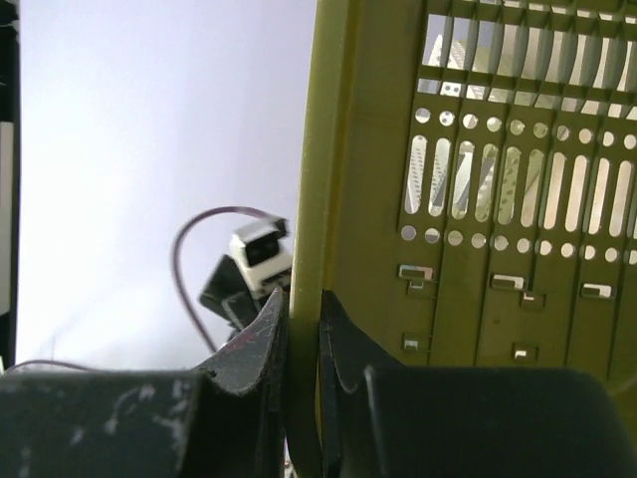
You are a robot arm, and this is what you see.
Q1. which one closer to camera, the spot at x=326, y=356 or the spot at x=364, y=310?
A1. the spot at x=326, y=356

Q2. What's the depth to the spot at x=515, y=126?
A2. 207 millimetres

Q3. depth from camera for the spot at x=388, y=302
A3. 209 millimetres

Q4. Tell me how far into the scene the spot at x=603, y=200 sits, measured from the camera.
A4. 211 millimetres

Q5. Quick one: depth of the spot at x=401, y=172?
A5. 205 millimetres

